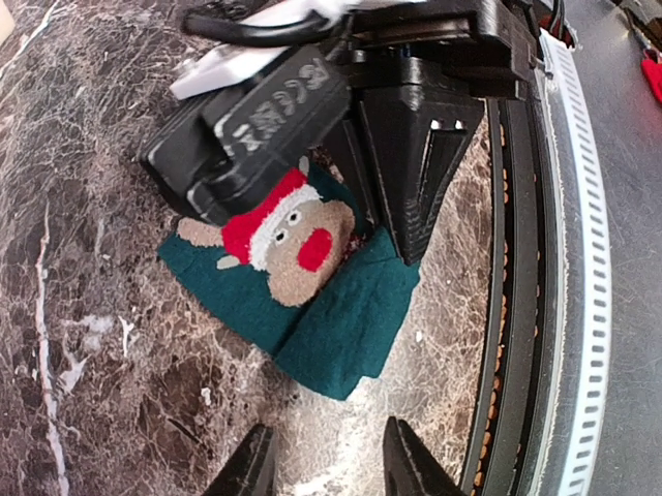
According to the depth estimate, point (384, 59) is 10 cm from the camera.
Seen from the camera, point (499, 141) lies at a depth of 22 cm.
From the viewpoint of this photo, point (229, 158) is 7 cm away.
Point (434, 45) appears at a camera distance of 10 cm.
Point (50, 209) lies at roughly 14 cm from the camera.
